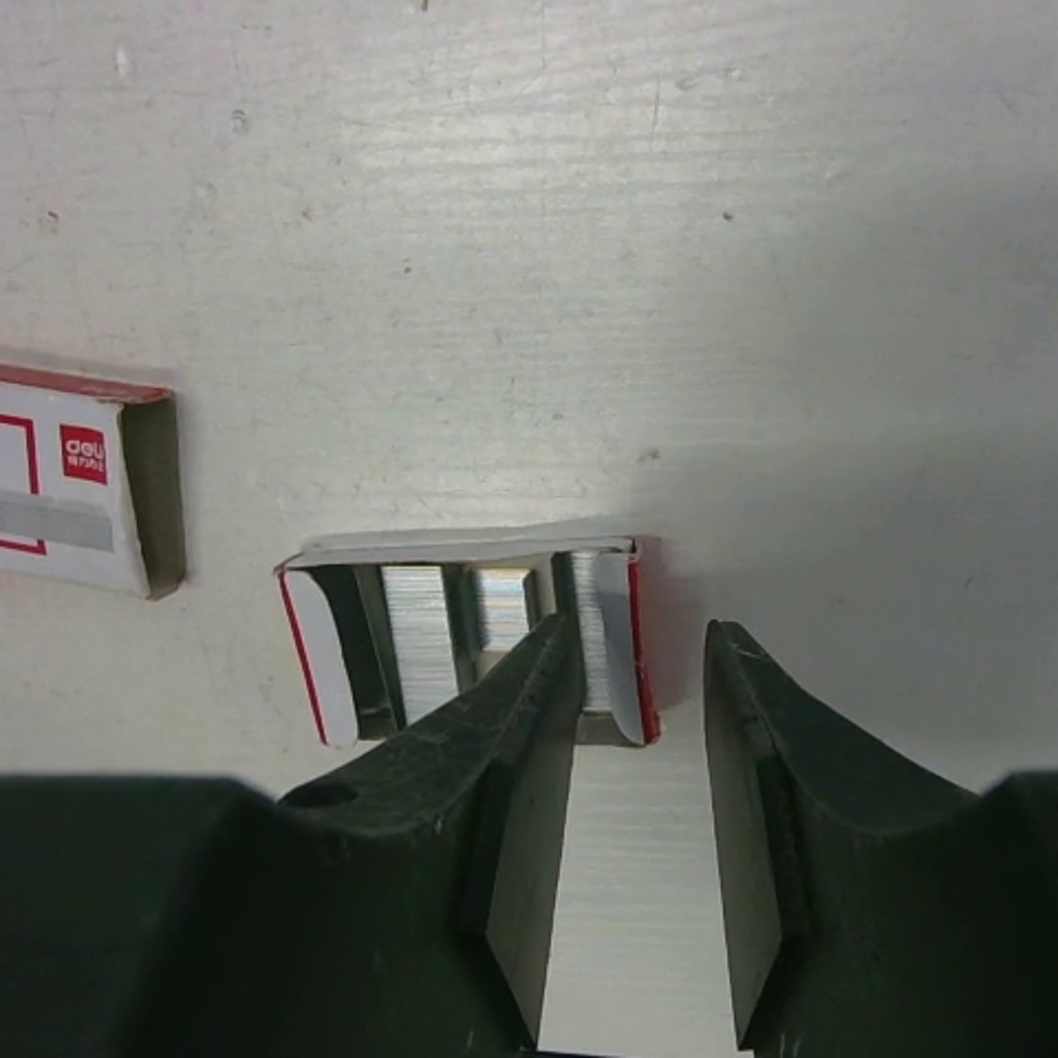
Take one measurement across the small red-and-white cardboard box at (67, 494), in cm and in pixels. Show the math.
True span ≈ 3.9 cm
Opposite edges: (56, 579), (83, 373)
Apparent span = √((83 − 56)² + (579 − 373)²) = 208 px
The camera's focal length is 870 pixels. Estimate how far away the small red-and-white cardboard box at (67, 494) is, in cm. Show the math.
Distance from the camera = focal length × true span ÷ apparent span = 870 × 3.9 ÷ 208 = 16.3 cm
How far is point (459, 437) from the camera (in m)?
0.154
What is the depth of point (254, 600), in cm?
17.3
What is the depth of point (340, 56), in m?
0.136
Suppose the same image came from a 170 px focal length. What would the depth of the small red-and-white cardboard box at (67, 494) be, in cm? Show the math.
Distance from the camera = focal length × true span ÷ apparent span = 170 × 3.9 ÷ 208 = 3.2 cm
